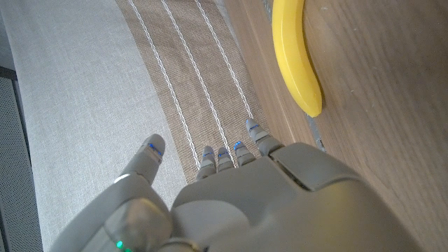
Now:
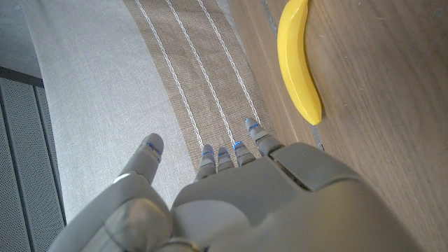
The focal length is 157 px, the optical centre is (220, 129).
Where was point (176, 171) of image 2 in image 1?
[163, 171]
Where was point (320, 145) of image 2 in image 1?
[318, 141]
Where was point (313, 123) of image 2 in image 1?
[312, 115]
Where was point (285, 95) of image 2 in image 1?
[280, 88]
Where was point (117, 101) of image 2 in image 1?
[100, 95]
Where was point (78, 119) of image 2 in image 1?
[56, 114]
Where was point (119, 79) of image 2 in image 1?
[102, 71]
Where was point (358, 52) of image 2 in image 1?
[372, 19]
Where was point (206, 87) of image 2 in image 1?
[196, 82]
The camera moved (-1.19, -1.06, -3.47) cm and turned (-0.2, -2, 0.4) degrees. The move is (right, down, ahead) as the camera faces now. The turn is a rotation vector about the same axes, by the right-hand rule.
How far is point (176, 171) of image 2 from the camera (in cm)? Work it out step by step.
Same point in image 1: (163, 171)
Lens distortion: small
Corrected for the turn = (163, 171) rotated by (0.2, 2, -0.4) degrees = (169, 170)
Parallax in x = 169 - 176 = -7 px, too small to triangulate
Estimated depth: about 55.3 cm
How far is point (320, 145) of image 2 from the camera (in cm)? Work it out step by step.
Same point in image 1: (318, 141)
Lens distortion: small
Corrected for the turn = (318, 141) rotated by (0.2, 2, -0.4) degrees = (326, 140)
Parallax in x = 326 - 320 = 6 px, too small to triangulate
Estimated depth: about 28.1 cm
